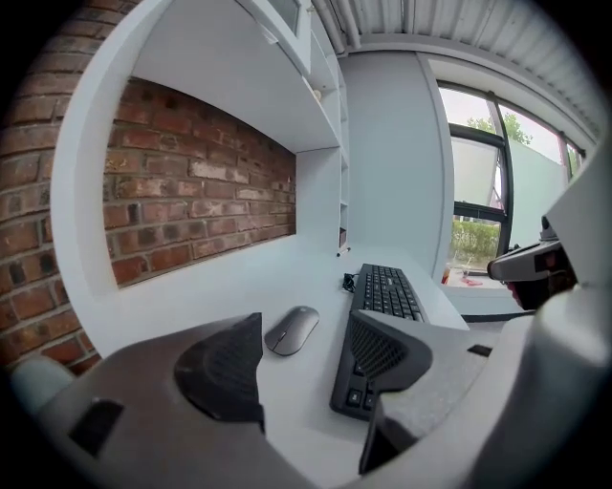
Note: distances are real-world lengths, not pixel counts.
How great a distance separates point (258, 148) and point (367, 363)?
0.706m

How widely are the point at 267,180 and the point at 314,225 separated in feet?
1.005

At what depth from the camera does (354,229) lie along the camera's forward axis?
116.7cm

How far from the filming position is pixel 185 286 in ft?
0.941

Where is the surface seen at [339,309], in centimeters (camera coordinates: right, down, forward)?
(6.7, 14.0, 28.0)

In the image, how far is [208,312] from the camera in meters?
0.238

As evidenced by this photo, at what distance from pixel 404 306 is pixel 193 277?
46.5cm

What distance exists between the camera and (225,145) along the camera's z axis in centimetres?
39.0

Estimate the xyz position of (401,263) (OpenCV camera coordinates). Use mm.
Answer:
(398, 86, 551)

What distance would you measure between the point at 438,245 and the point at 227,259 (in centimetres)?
142.7

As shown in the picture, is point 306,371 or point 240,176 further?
point 240,176

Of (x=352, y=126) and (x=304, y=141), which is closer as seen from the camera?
(x=304, y=141)

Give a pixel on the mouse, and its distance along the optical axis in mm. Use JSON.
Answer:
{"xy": [293, 329], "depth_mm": 204}

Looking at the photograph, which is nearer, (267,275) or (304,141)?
(267,275)

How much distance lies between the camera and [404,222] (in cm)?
102.0

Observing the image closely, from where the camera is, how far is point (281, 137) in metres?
0.501

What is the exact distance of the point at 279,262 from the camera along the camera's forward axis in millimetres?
560

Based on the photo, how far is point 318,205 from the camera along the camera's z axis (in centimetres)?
67.5
